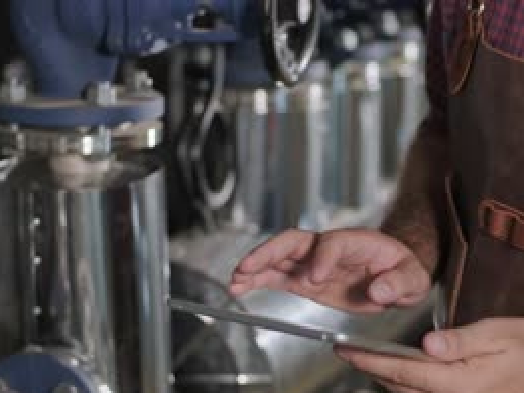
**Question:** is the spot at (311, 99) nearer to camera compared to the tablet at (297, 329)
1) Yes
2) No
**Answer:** 2

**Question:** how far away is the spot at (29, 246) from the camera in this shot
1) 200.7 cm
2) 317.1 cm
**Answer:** 1

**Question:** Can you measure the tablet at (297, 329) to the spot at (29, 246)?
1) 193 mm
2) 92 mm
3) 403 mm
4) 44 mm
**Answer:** 3

